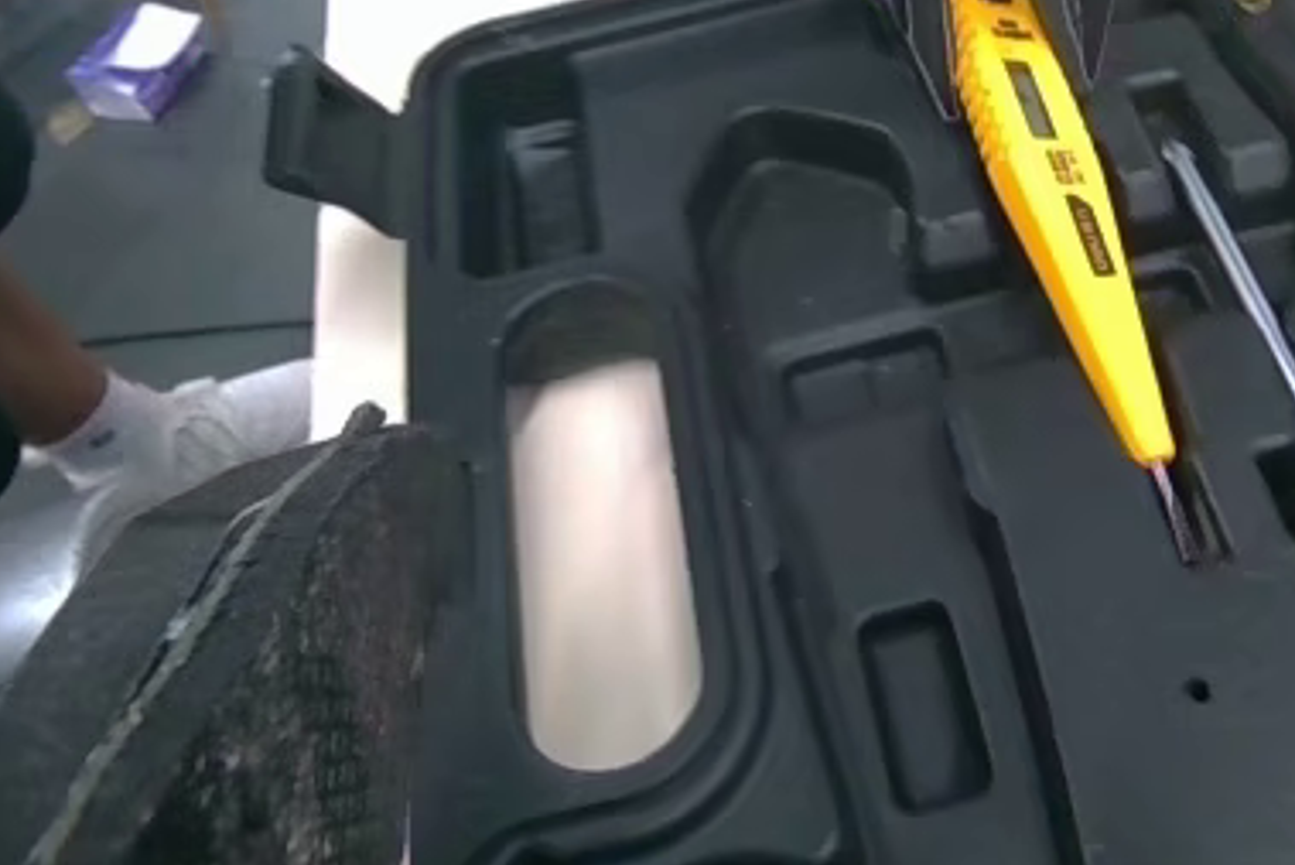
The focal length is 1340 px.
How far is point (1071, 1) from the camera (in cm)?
23.5
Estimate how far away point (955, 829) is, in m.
0.174
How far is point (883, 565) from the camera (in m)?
0.198
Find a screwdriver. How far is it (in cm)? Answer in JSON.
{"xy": [1013, 87], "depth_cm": 23.3}
